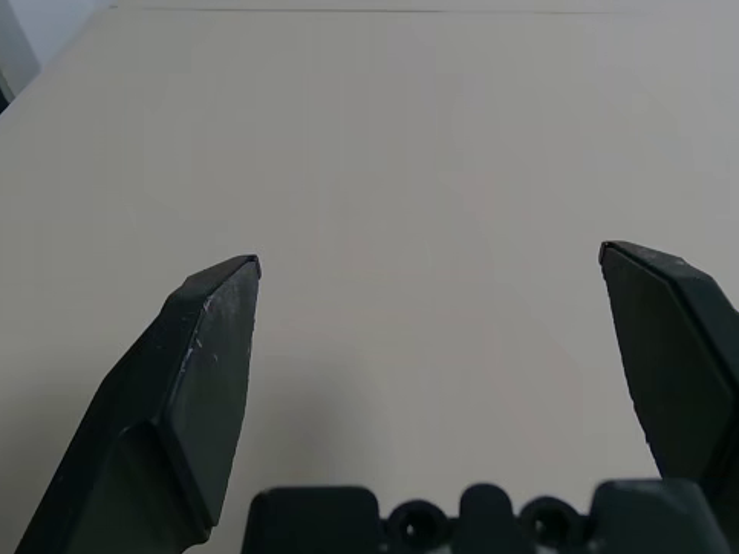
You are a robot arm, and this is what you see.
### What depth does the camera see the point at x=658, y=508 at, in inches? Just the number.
2.3

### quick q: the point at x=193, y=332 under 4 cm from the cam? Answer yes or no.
No.

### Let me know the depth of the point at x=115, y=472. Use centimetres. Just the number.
7.6

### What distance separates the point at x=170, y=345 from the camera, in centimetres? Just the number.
9.1

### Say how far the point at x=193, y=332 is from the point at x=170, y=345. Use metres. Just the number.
0.004

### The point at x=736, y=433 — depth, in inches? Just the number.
3.1

